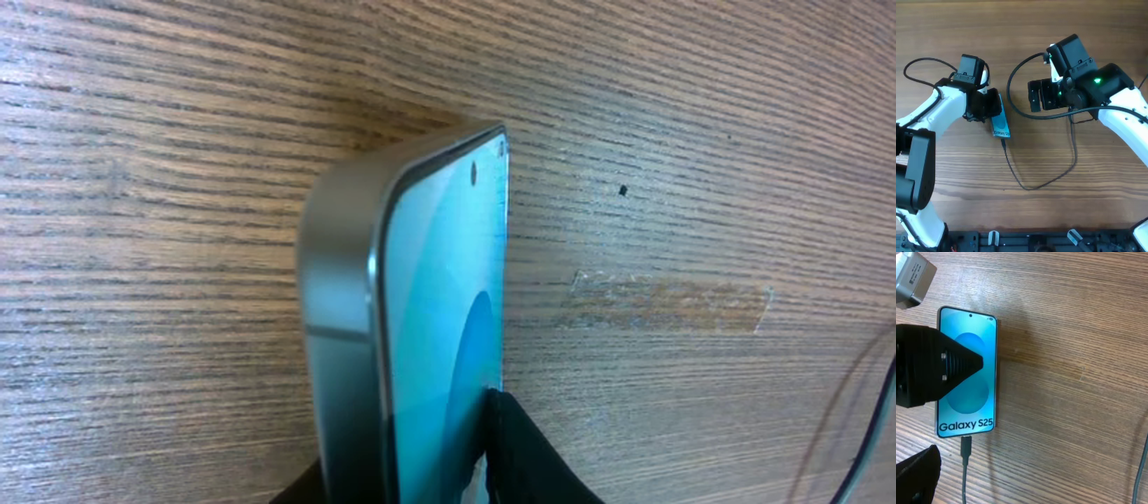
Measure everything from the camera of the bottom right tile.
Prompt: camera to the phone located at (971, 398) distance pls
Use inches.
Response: 10.9 in.

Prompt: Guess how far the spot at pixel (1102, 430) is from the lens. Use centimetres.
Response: 25.3 cm.

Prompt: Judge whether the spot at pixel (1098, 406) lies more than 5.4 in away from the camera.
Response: Yes.

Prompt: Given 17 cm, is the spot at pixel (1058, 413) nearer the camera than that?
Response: No.

